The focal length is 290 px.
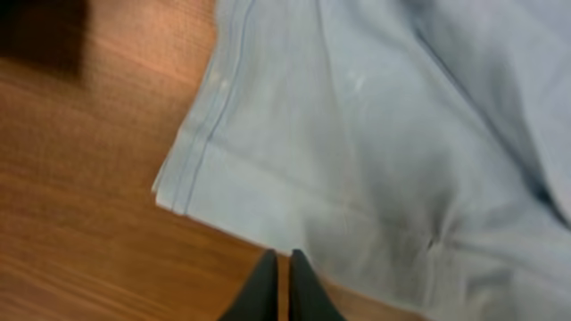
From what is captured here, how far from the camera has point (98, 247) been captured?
167 mm

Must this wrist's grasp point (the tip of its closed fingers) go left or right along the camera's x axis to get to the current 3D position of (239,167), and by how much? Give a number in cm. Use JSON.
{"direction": "left", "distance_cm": 2.5}

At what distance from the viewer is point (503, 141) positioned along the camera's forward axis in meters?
0.164

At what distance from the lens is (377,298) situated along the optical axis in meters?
0.182

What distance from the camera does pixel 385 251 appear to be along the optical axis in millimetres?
175

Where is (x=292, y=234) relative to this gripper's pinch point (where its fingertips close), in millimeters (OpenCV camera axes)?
(5, 9, 75)

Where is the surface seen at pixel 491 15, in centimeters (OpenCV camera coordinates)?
(10.7, -7.6, 14.9)

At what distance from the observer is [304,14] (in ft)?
0.477

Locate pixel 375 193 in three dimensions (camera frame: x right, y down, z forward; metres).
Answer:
(0.051, 0.019, 0.167)

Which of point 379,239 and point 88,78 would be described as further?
point 379,239

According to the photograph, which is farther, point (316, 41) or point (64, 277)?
point (64, 277)

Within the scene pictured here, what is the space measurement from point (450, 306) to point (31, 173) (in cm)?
26.2

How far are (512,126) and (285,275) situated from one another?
157 millimetres

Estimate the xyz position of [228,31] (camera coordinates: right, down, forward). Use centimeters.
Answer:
(-2.9, -6.5, 14.6)

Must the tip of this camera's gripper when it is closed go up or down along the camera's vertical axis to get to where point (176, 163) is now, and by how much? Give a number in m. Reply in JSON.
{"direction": "up", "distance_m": 0.032}

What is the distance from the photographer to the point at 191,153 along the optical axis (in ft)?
0.516

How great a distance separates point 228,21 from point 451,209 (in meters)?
0.163

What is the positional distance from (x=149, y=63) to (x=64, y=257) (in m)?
0.123

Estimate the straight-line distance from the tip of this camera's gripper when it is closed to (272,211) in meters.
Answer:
0.072

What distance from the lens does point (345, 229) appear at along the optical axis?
171mm

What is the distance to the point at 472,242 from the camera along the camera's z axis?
17.7cm

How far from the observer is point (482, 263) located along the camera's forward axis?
7.09 inches

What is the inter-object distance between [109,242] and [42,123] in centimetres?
7.4

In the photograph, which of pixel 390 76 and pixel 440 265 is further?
pixel 440 265

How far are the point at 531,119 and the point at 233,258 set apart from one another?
189mm
